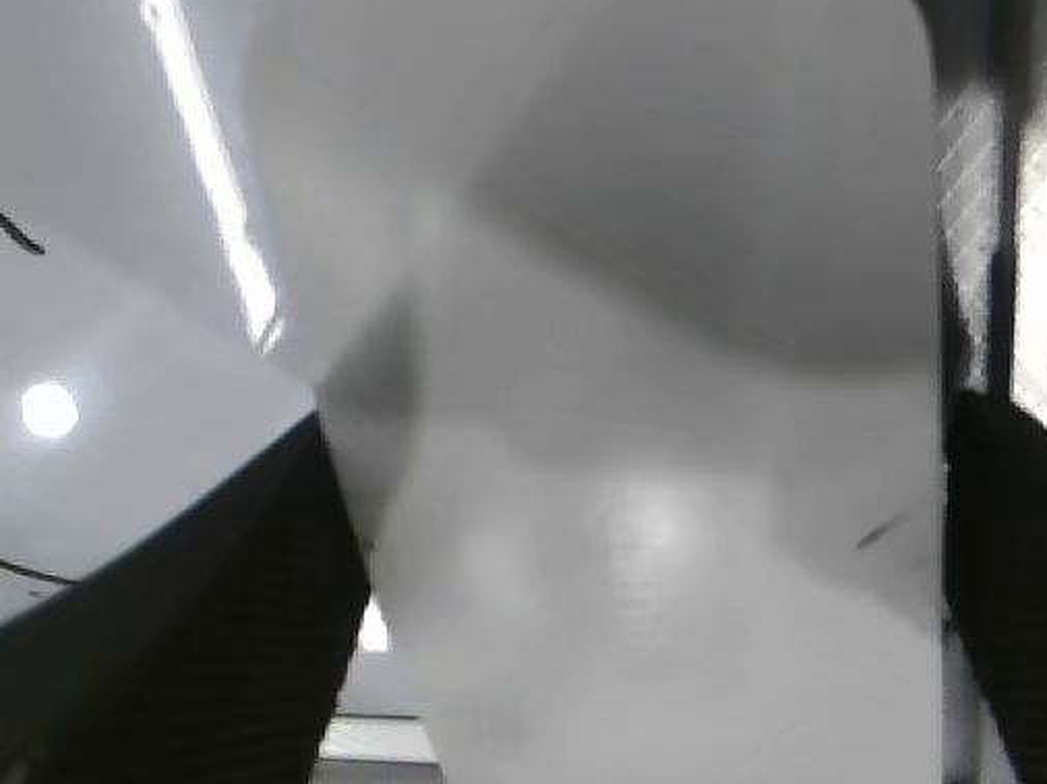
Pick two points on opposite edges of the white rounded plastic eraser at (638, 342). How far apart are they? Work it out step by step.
Real span ≈ 6.0 cm
Endpoints: (311, 346), (938, 340)
Apparent span = √((938 − 311)² + (346 − 340)²) = 627 px
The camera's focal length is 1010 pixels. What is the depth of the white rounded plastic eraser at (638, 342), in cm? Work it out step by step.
Distance from the camera = focal length × real span ÷ apparent span = 1010 × 6.0 ÷ 627 = 9.7 cm
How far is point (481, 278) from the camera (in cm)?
9.4
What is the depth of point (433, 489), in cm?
10.5
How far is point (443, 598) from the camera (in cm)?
11.1
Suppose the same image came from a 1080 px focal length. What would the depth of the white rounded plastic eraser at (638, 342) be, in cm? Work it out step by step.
Distance from the camera = focal length × real span ÷ apparent span = 1080 × 6.0 ÷ 627 = 10.3 cm
